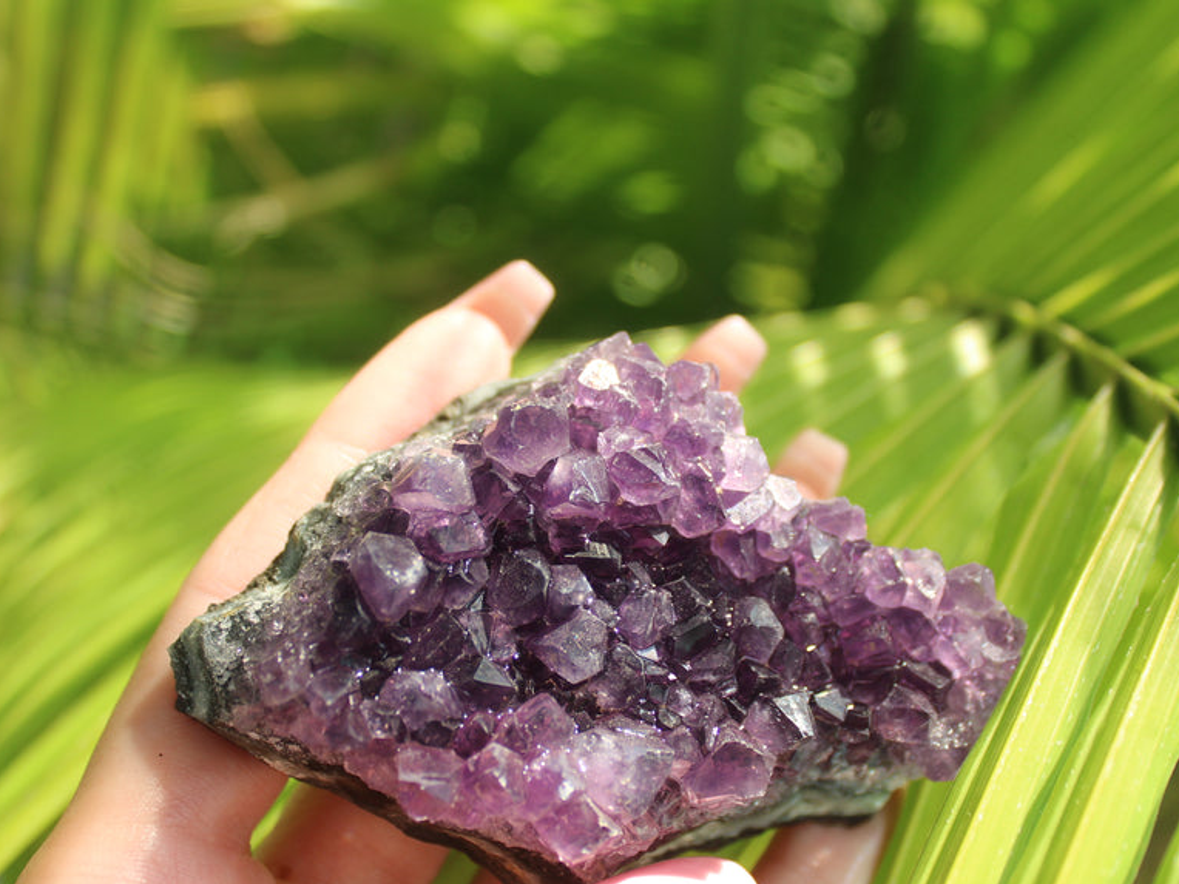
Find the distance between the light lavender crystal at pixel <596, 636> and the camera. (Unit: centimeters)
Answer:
15.2 cm
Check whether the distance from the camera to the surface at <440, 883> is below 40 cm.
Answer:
Yes
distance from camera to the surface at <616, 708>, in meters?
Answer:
0.156 m
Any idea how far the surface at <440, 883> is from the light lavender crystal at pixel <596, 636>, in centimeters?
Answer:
4.2 cm
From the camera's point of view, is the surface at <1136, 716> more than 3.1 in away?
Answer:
Yes
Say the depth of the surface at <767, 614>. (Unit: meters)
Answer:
0.158 m
